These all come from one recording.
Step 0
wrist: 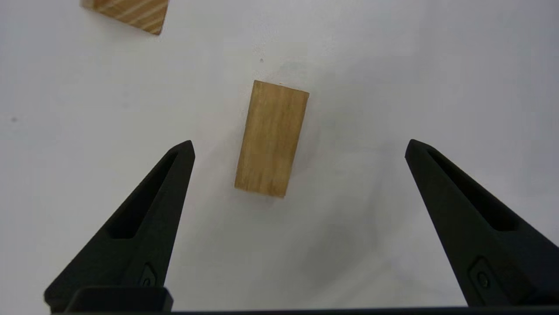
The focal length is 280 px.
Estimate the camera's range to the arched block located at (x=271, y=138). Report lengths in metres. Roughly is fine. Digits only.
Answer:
0.15
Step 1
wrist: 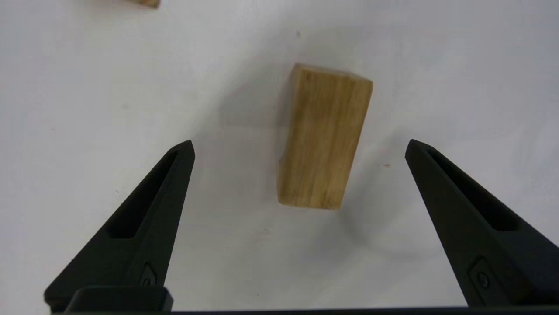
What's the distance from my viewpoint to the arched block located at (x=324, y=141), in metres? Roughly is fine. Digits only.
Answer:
0.12
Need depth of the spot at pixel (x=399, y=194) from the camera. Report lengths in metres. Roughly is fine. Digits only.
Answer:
0.17
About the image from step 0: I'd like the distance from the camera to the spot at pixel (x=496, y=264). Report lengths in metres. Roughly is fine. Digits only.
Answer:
0.07
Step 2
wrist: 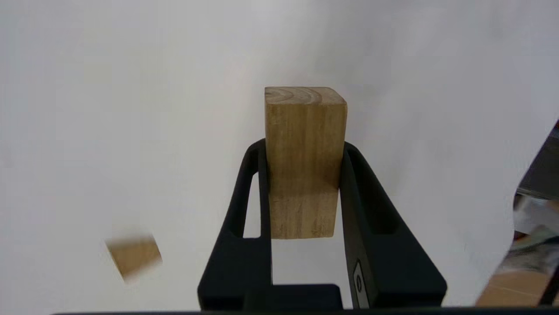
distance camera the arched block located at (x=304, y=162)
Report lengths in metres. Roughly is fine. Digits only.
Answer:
0.11
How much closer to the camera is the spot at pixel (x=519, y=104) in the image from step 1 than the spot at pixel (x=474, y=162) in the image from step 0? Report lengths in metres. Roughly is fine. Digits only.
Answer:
0.04
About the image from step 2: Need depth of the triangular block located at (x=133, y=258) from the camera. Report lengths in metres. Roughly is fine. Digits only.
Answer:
0.27
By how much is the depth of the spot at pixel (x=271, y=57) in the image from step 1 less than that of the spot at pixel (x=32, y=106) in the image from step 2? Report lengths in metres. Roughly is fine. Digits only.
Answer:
0.08
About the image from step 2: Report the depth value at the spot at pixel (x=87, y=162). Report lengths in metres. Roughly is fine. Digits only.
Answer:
0.23
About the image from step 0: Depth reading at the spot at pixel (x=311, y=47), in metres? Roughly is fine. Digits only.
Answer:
0.17
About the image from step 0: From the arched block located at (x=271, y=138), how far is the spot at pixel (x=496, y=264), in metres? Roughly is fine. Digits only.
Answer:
0.11
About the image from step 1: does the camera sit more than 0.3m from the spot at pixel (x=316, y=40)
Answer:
no
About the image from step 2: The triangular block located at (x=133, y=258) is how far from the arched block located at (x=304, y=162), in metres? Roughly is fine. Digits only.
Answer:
0.24
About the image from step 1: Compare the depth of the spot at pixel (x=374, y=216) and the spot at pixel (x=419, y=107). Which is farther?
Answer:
spot at pixel (x=374, y=216)
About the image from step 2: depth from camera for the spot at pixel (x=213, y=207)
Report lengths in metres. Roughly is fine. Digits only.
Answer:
0.24
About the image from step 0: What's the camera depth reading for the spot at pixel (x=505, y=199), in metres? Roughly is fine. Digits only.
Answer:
0.19
